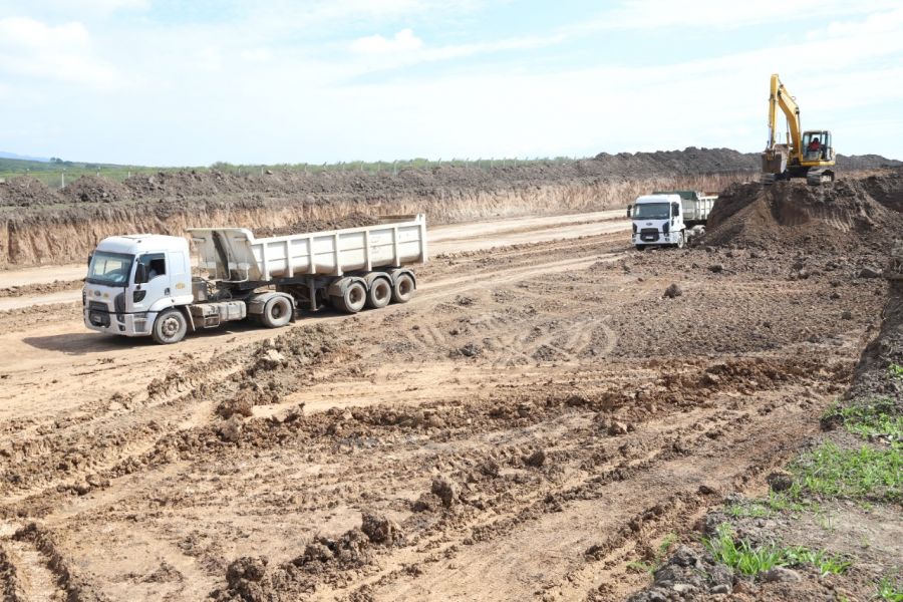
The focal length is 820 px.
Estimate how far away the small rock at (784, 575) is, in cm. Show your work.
Endpoints: (762, 574), (801, 574)
Actual size ≈ 27.8 cm
Apparent size = 801 - 762 = 39 px
Distance from the camera = focal length × actual size / apparent size = 820 × 27.8 / 39 = 584.5 cm
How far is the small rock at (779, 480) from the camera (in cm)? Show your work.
Endpoints: (766, 481), (793, 481)
Actual size ≈ 26.8 cm
Apparent size = 793 - 766 = 27 px
Distance from the camera = focal length × actual size / apparent size = 820 × 26.8 / 27 = 813.9 cm
